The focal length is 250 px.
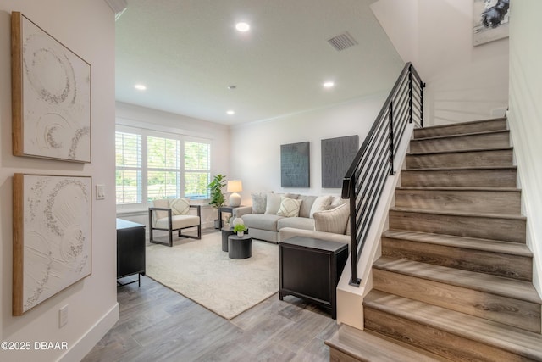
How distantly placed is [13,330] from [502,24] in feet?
18.5

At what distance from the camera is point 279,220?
15.2 ft

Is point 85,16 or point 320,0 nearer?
point 85,16

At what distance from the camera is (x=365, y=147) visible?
1780 millimetres

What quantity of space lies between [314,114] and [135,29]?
3.64 metres

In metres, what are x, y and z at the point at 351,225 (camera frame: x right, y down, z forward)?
(0.53, 0.30, 1.65)

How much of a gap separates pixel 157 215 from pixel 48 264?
362 centimetres

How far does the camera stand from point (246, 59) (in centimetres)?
306

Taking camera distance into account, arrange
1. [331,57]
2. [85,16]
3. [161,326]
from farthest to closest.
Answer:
1. [331,57]
2. [161,326]
3. [85,16]

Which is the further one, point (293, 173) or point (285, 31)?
point (293, 173)

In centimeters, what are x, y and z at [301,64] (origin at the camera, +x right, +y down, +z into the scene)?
(39, -149, 321)

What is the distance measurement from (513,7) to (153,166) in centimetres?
574

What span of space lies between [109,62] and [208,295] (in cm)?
232

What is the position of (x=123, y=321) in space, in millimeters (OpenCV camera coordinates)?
(-1253, 1192, 2125)

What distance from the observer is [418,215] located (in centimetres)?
202

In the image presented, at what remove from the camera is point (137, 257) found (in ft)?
9.03

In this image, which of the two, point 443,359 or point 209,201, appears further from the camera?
point 209,201

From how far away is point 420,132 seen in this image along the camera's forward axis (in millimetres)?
3090

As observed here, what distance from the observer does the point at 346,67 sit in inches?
130

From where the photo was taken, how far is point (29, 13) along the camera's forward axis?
1316 millimetres

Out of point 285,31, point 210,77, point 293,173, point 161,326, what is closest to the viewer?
point 161,326

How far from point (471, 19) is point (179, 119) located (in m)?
5.46

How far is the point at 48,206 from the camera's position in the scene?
141 centimetres
